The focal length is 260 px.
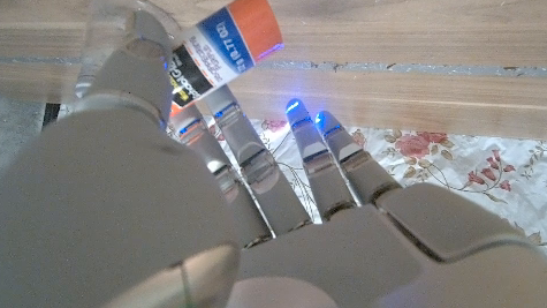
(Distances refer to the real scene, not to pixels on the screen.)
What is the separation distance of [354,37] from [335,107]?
0.659 ft

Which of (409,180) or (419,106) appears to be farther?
(409,180)

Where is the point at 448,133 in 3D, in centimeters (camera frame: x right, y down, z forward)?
(33.8, -3.6, 47.4)

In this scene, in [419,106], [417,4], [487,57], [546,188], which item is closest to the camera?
[417,4]

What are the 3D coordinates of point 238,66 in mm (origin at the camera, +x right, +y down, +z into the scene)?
(-16, -38, 125)

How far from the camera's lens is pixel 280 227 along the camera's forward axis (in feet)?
0.345

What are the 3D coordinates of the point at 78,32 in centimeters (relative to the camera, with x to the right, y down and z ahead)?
(-21.9, -12.5, 31.6)

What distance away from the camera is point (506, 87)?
0.894 ft

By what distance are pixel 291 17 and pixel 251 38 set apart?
12.2 cm

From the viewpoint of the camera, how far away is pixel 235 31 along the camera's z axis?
0.383 ft

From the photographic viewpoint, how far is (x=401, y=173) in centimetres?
47.7

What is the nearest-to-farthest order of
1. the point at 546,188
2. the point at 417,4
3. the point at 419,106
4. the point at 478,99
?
the point at 417,4
the point at 478,99
the point at 419,106
the point at 546,188

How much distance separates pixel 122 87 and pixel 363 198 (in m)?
0.090

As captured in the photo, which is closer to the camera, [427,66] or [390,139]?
[427,66]

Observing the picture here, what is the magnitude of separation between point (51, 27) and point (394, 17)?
36.1 cm

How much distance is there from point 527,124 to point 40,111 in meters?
1.155

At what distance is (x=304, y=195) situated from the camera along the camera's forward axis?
53.0cm

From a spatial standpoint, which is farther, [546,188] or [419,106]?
[546,188]

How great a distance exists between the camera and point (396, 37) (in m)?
0.224

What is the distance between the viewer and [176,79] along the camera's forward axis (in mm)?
122

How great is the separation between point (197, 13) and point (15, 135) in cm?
83.4

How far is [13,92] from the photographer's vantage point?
0.691 metres

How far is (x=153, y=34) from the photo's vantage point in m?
0.104
